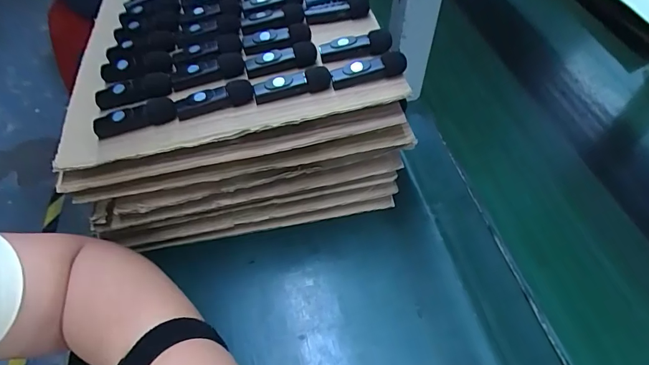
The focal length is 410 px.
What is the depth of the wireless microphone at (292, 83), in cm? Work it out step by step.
Edges: (254, 93), (331, 76)
True size across the view ~ 6.6 cm
Size in the image = sqrt((331 - 254)**2 + (93 - 76)**2) = 79 px
Distance = focal length * true size / size in the image = 410 * 6.6 / 79 = 34.3 cm
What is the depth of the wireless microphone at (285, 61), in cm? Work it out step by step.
Edges: (245, 66), (317, 51)
True size across the view ~ 6.5 cm
Size in the image = sqrt((317 - 245)**2 + (66 - 51)**2) = 74 px
Distance = focal length * true size / size in the image = 410 * 6.5 / 74 = 36.0 cm
